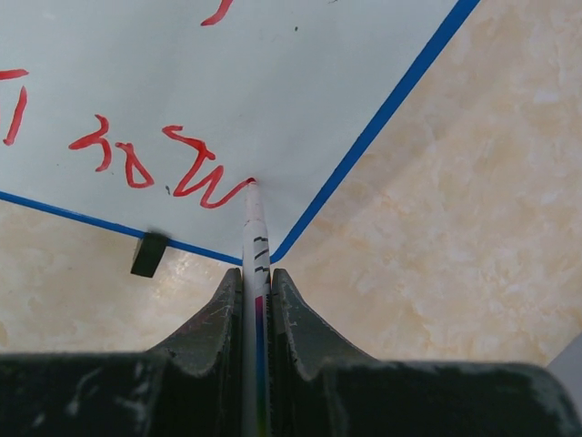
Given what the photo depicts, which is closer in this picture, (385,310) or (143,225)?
(143,225)

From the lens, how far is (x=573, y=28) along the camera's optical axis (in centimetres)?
31.4

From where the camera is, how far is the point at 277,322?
0.298ft

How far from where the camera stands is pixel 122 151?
171mm

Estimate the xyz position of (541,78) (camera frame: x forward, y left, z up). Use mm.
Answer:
(316, -196, 110)

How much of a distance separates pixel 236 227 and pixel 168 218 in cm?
3.6

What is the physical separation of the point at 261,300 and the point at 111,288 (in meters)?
0.189

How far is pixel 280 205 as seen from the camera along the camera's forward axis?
0.634ft

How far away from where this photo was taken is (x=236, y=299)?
103 mm

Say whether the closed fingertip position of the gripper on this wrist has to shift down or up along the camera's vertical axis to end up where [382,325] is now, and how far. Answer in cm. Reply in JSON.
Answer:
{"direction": "down", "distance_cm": 6.6}

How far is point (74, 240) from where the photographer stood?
0.247 meters

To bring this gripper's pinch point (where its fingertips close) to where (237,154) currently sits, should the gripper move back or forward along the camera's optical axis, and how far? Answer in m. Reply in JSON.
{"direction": "forward", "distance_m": 0.021}

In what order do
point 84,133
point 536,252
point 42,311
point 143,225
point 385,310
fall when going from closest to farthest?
point 84,133
point 143,225
point 42,311
point 385,310
point 536,252

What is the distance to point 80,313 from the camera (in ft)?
0.845

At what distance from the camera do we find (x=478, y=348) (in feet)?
1.179

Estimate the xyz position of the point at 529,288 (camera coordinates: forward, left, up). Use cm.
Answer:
(36.0, -21.4, -6.2)

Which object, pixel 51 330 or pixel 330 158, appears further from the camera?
pixel 51 330

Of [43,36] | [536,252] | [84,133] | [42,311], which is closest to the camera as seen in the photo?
[43,36]

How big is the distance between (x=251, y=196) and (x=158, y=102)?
54mm

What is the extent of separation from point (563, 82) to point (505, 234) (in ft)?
0.422

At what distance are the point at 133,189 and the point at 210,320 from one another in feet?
0.398

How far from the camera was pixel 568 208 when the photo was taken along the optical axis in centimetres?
35.2

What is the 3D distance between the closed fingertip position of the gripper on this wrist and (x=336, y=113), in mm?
68

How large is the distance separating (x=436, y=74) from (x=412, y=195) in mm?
90

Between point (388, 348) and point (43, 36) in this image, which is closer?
point (43, 36)

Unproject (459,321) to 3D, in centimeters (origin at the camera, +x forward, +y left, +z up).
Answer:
(34.7, -14.6, -9.0)

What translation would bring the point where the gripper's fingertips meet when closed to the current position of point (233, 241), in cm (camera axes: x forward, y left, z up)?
(7.0, 2.1, 0.9)
